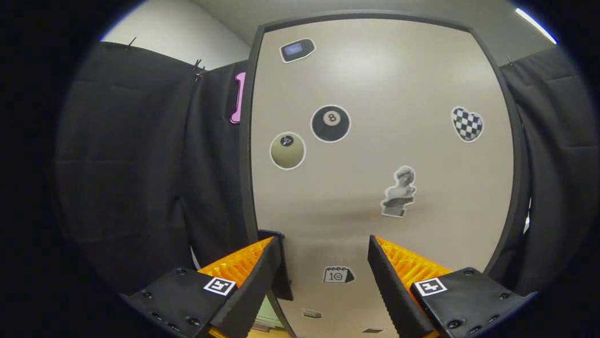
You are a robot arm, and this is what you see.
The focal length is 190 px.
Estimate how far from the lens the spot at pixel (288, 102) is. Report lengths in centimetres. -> I'd say 19.9 cm.
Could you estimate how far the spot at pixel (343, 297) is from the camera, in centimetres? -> Close to 20.2 cm.
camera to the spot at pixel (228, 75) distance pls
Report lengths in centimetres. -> It's about 87.7 cm away.
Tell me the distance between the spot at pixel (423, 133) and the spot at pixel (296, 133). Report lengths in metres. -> roughly 0.141 m
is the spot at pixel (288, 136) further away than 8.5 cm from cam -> yes
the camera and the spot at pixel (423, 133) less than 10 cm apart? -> no
